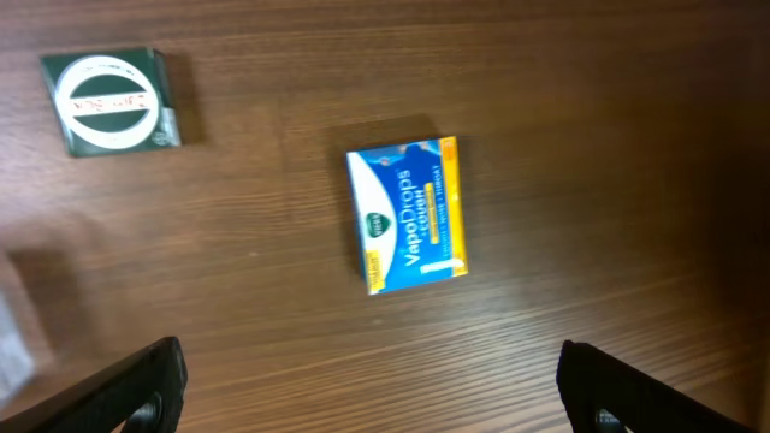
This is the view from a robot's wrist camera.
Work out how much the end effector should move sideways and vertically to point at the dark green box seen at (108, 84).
Along its own axes, the gripper should go toward the dark green box by 17.4 centimetres left and 4.5 centimetres up.
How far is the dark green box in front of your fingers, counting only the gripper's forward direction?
Moving straight along its axis, the tool tip reaches the level of the dark green box after 18.4 centimetres.
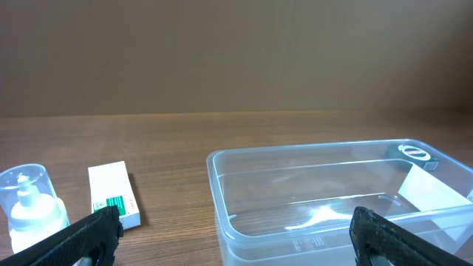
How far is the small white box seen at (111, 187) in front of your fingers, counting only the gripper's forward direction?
Moving straight along its axis, the tool tip reaches the level of the small white box after 18.4 centimetres.
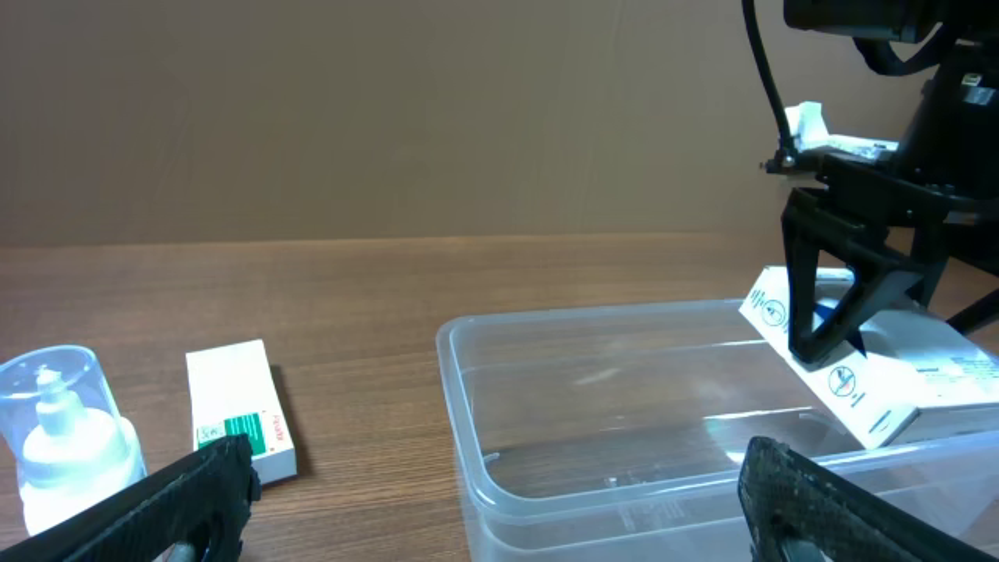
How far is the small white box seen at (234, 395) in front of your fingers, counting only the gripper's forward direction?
Moving straight along its axis, the tool tip reaches the level of the small white box seen at (234, 395) after 18.3 centimetres.
